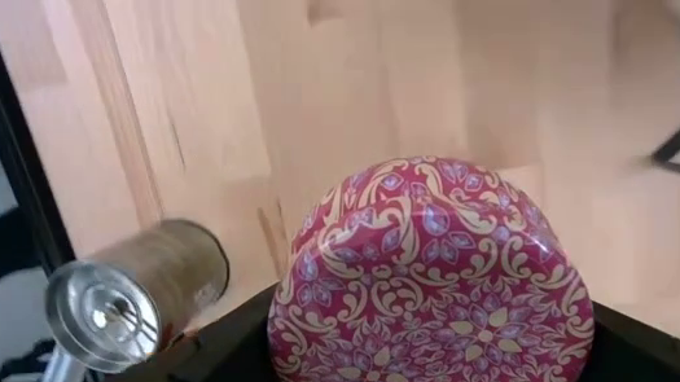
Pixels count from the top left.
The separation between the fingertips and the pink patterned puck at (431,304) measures 0.035 m.
